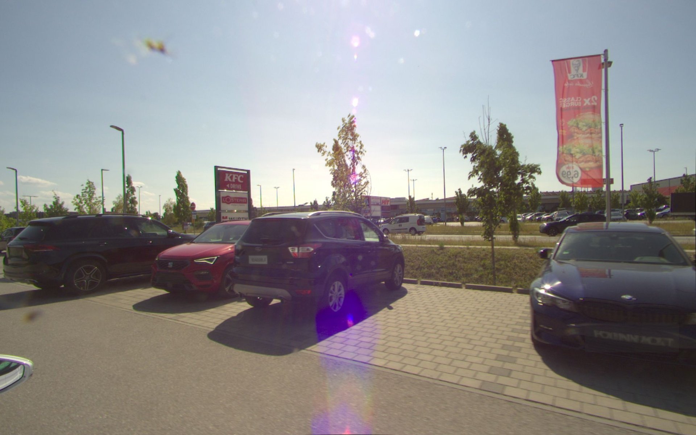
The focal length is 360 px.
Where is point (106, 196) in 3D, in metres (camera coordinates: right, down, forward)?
(-21.28, -2.31, 31.28)

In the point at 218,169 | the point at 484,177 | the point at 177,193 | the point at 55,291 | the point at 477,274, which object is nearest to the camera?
the point at 55,291

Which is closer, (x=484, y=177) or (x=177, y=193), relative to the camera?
(x=484, y=177)

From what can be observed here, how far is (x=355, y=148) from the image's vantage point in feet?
48.5

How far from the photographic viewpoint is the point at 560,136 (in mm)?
11197

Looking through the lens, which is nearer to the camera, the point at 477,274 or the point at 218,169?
the point at 477,274

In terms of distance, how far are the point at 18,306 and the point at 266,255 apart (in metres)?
5.26

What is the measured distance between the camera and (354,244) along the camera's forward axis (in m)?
6.34

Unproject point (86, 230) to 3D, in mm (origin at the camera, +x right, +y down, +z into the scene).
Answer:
(-6037, 131, 8196)

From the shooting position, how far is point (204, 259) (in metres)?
7.03

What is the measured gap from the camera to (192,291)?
22.7 ft

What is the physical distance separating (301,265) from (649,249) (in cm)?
516

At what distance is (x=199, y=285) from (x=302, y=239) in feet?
9.18

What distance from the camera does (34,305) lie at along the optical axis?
678 cm

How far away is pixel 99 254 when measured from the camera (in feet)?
27.0

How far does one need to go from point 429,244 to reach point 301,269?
1645cm

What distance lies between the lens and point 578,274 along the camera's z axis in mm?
4130

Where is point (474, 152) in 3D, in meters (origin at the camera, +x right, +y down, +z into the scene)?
(4.39, -2.39, 12.41)

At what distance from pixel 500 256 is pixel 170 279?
41.2 ft

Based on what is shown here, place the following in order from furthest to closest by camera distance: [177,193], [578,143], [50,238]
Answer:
[177,193], [578,143], [50,238]

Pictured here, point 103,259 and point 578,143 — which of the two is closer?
point 103,259

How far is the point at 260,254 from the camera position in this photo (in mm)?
5570

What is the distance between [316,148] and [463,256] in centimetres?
773
